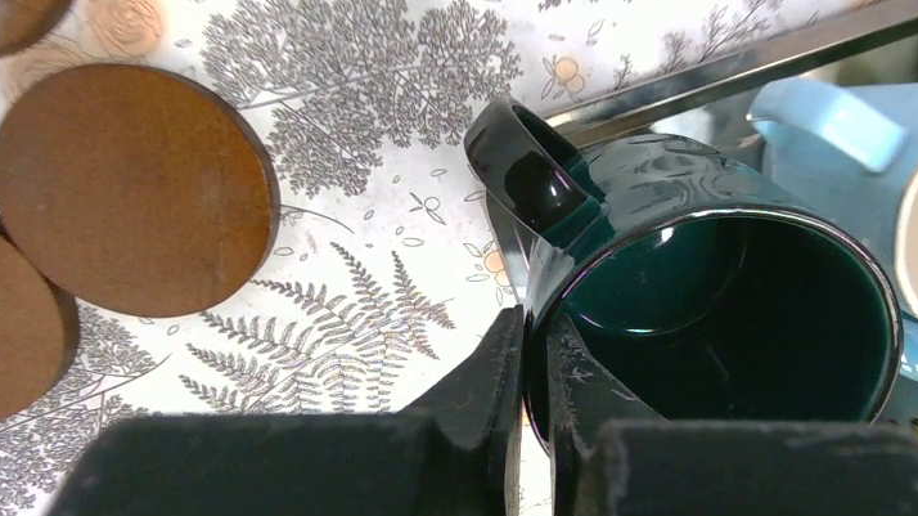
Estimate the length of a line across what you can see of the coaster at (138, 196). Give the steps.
Real size ≈ 10.8 cm
Edge pixels: (137, 67), (137, 315)
Size in pixels = 315 − 67 = 248 px
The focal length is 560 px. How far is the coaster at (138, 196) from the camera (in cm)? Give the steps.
Depth = focal length × real size / size in pixels = 560 × 10.8 / 248 = 24.4 cm
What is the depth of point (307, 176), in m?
0.249
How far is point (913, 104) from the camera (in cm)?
17.3
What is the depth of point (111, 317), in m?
0.257
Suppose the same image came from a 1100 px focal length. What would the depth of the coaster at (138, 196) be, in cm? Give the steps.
Depth = focal length × real size / size in pixels = 1100 × 10.8 / 248 = 47.9 cm
